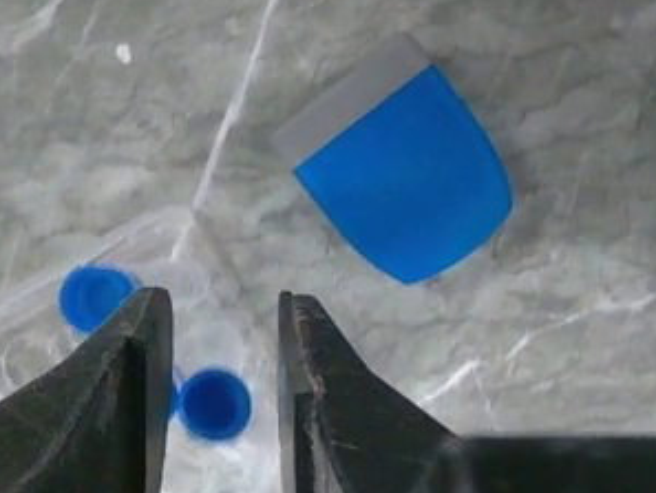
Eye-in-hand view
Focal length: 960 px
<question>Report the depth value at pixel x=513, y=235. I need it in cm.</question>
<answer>25.2</answer>
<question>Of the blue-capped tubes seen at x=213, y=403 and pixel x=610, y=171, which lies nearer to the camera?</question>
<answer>blue-capped tubes seen at x=213, y=403</answer>
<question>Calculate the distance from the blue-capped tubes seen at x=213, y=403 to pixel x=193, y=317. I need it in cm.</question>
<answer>8.6</answer>
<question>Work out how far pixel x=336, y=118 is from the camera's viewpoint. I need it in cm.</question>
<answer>23.1</answer>
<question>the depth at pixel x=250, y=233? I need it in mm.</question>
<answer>256</answer>
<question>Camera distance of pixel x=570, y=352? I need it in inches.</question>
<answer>10.0</answer>
